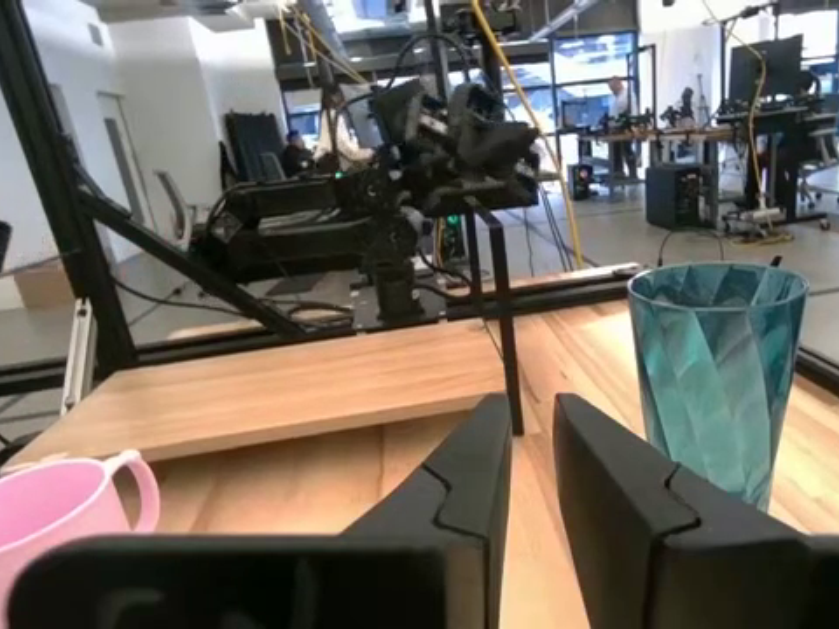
Prompt: side-to-side offset of the handle from fingertips
Answer in centimetres. A rough figure will do. Return JSON. Positive means right.
Response: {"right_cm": -23}

Prompt: I'd like to know the vertical offset, gripper frame, from my fingers' line to the handle. Answer in centimetres. A rough figure will do. Return JSON. Count down as positive.
Response: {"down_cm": 15}

Prompt: Going 9.4cm along the direction the fingers point: short of the handle still? Return JSON.
Response: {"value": true}

